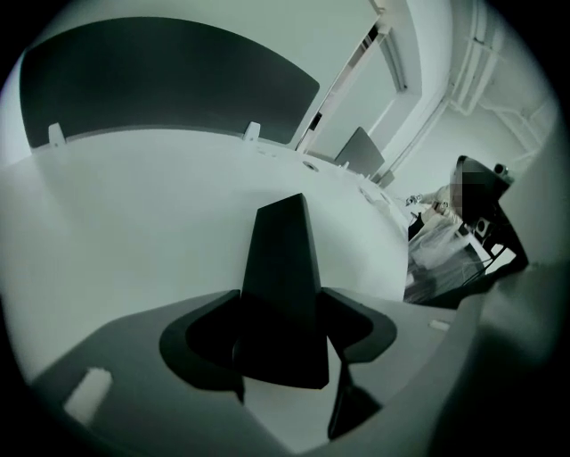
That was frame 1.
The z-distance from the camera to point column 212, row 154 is 23.9 cm.
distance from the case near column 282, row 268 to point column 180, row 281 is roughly 9.3 cm
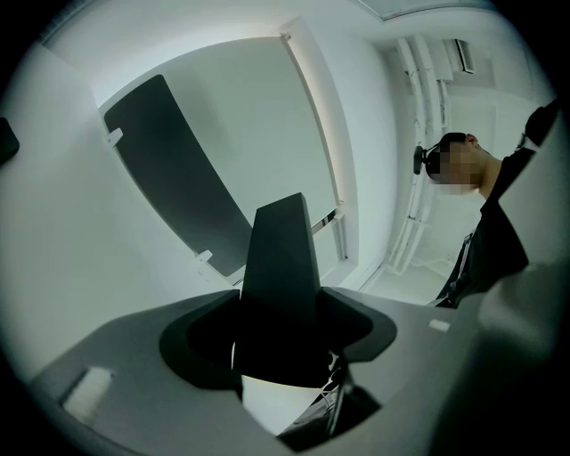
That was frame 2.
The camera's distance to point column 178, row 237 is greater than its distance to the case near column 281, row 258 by 30.0 cm.
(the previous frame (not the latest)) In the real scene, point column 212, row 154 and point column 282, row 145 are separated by 30.7 cm, point to point.
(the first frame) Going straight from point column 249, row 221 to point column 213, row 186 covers 8.1 cm.
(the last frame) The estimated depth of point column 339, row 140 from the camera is 76.9 cm.
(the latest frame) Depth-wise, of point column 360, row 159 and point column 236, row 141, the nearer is point column 236, row 141.
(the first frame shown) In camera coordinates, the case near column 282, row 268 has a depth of 11.2 cm.
